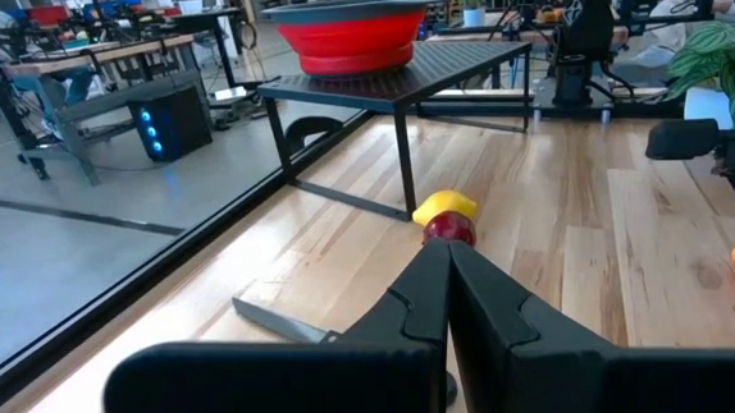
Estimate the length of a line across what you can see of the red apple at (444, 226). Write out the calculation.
Actual span ≈ 4.3 cm
Edge pixels: (427, 225), (474, 229)
Span in the image = √((474 - 427)² + (229 - 225)²) = 47 px
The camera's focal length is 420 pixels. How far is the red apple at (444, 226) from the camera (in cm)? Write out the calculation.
Depth = focal length · actual span / span in the image = 420 · 4.3 / 47 = 38.4 cm
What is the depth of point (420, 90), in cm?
41.8
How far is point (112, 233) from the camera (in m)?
2.282
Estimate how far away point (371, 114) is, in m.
0.839
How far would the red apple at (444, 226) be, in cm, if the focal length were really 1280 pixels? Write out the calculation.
Depth = focal length · actual span / span in the image = 1280 · 4.3 / 47 = 117.1 cm
